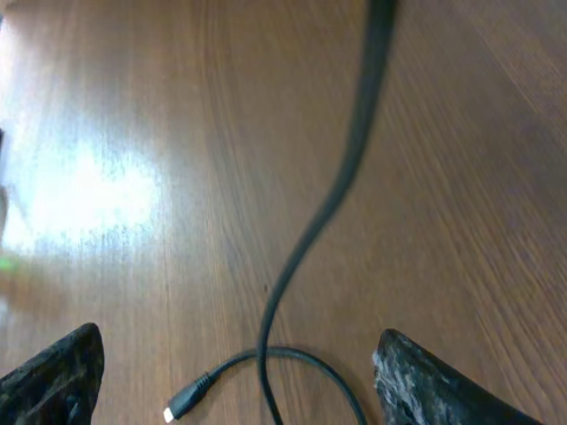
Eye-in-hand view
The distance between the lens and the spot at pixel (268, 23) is 46.4 centimeters.
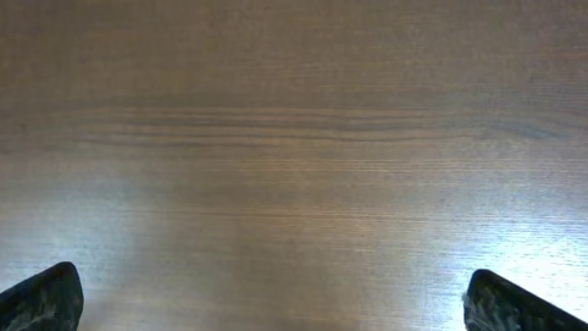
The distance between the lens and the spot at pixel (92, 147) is 39.5 centimeters.
